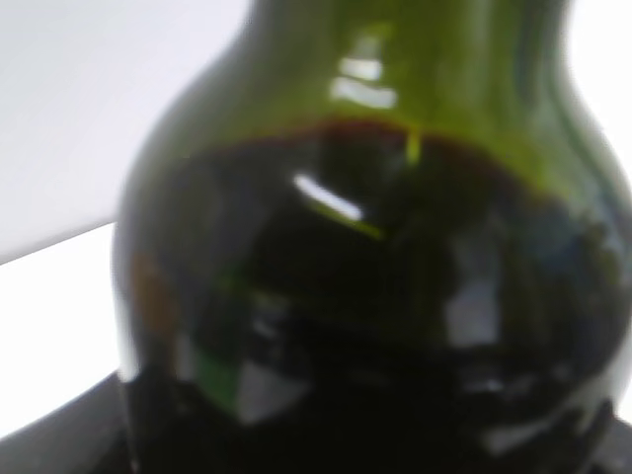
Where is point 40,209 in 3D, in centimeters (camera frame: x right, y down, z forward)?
(-15.9, -0.8, 28.0)

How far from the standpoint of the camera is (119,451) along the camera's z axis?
0.221 ft

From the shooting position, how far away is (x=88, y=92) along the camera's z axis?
0.276m

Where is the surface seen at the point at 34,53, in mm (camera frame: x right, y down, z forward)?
(-144, -86, 248)

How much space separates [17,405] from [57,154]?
6.12 inches

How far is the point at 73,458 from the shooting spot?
0.207 feet

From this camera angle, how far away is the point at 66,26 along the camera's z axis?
253 mm

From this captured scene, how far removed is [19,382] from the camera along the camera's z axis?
0.578 feet

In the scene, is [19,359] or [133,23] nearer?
[19,359]

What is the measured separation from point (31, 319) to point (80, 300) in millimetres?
20

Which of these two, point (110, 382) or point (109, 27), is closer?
point (110, 382)

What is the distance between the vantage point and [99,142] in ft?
0.957

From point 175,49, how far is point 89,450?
0.281m

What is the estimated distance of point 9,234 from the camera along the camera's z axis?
0.881ft

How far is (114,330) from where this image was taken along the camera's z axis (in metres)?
0.212

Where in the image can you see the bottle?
(375, 247)

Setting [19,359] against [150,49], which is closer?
[19,359]

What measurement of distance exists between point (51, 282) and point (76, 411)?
0.177 meters
